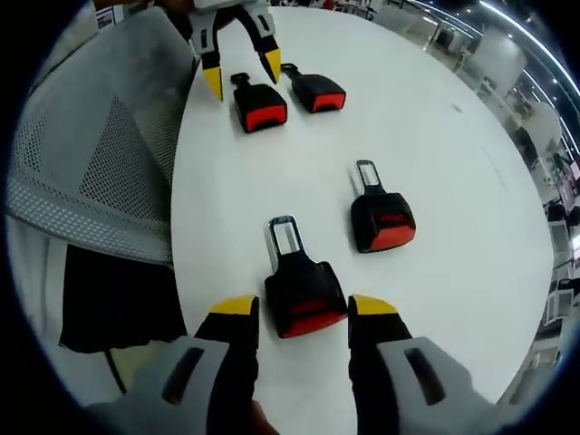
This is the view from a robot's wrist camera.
the point at (288,369) z distance from camera ... 11.5 cm
lens-to-point at (191,108) distance ... 21.2 cm
farther from lens, the point at (162,259) or the point at (327,89) ... the point at (327,89)
the point at (315,267) depth (from camera) ... 12.8 cm
more remote of the point at (312,204) and the point at (326,337) ... the point at (312,204)
